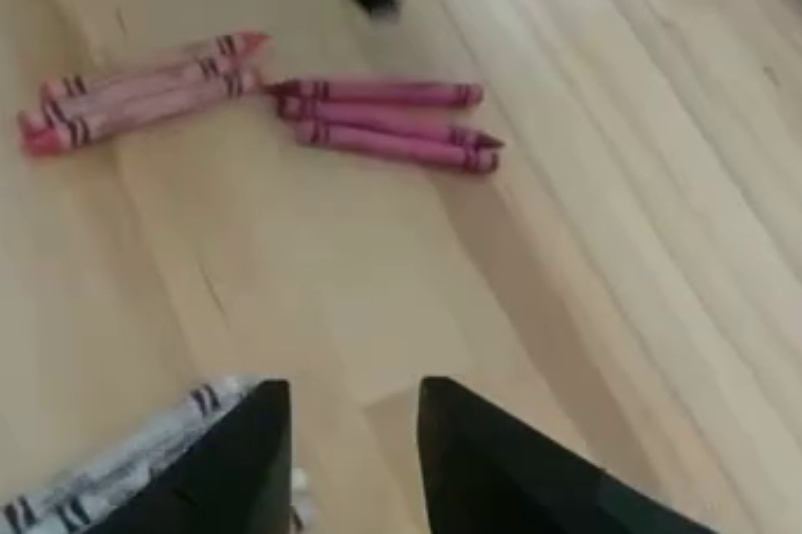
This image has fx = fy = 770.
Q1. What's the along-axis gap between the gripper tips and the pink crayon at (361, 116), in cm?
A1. Around 20.3 centimetres forward.

